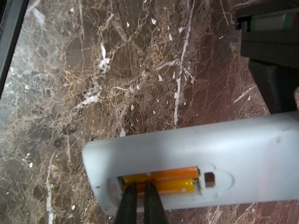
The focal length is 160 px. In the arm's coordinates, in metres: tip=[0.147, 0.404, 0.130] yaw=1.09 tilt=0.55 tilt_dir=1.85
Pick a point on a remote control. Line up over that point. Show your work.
Remote control: pixel (221, 142)
Going straight down, the gripper lands at: (99, 135)
Error right in the picture ≈ 0.035 m
Error up in the picture ≈ 0.032 m, ignoring height (the point only appears below the landing spot because of the viewpoint)
Picture right, in the arm's axes = (cos(yaw), sin(yaw)) = (cos(1.09), sin(1.09)) = (0.462, 0.887)
Picture up, in the arm's axes = (-sin(yaw), cos(yaw)) = (-0.887, 0.462)
Move = error right · picture right + error up · picture up = 0.035 · (0.462, 0.887) + 0.032 · (-0.887, 0.462) = (-0.012, 0.046) m
Target = tip + move = (0.147, 0.404) + (-0.012, 0.046) = (0.135, 0.450) m
Distance to move = √((-0.012)² + 0.046²) = 0.048 m
Lined up to begin with (within 0.02 m)? 0.048 ≥ 0.02, so no
